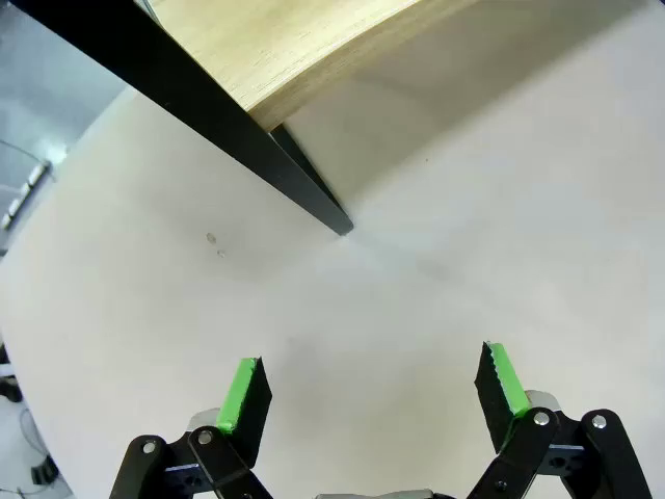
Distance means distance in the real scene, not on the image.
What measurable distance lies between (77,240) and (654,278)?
0.474 metres

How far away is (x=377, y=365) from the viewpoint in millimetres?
232

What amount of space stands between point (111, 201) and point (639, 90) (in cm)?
45.2

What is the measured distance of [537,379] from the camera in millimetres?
211

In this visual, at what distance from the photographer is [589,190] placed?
214mm

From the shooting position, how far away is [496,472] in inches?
2.71

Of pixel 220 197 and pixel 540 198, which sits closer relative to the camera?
pixel 540 198

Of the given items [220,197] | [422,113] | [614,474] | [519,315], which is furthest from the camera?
[220,197]

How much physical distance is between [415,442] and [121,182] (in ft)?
1.009

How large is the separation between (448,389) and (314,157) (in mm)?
178

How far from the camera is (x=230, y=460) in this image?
0.271ft

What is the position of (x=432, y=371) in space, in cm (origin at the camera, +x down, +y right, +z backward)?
(7.4, 6.2, -22.5)

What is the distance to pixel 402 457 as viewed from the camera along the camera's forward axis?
22.3 centimetres

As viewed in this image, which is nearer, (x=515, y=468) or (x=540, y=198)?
(x=515, y=468)

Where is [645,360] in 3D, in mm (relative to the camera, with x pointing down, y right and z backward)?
(74, 220, -194)

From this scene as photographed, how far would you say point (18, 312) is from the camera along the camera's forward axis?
0.307m

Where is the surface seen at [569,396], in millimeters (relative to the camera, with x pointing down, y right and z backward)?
(94, 156, -204)

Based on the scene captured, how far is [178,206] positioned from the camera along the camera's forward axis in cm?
27.1

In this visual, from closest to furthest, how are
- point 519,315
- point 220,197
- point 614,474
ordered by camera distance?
point 614,474 < point 519,315 < point 220,197

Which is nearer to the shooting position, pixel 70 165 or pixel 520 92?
pixel 520 92

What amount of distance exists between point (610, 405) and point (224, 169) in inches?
12.87

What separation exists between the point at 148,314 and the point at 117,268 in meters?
0.050

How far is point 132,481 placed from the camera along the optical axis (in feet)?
0.238
